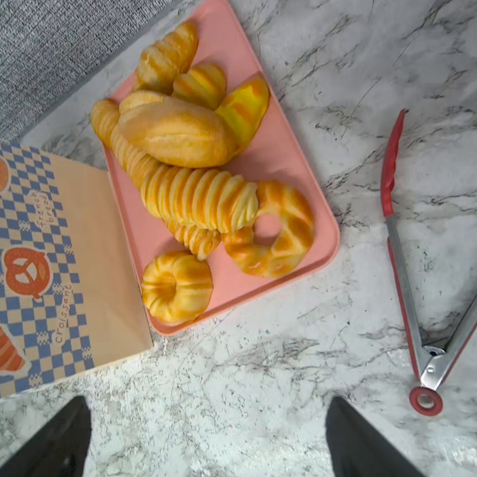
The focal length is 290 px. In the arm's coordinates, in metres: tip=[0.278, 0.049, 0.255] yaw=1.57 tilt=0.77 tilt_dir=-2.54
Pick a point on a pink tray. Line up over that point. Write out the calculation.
Pink tray: pixel (271, 158)
Where the gripper would land: (317, 329)
Offset right in the picture ≈ -0.041 m
Offset up in the picture ≈ 0.185 m
Picture right, in the arm's axes = (cos(yaw), sin(yaw)) = (cos(1.57), sin(1.57)) = (0.001, 1.000)
Picture up, in the arm's axes = (-sin(yaw), cos(yaw)) = (-1.000, 0.001)
Move = offset right × picture right + offset up × picture up = -0.041 × (0.001, 1.000) + 0.185 × (-1.000, 0.001) = (-0.185, -0.041) m
Target = tip + move = (0.278, 0.049) + (-0.185, -0.041) = (0.093, 0.008) m
Distance to move = √((-0.185)² + (-0.041)²) = 0.189 m
Already lined up (within 0.02 m)? 0.189 ≥ 0.02, so no
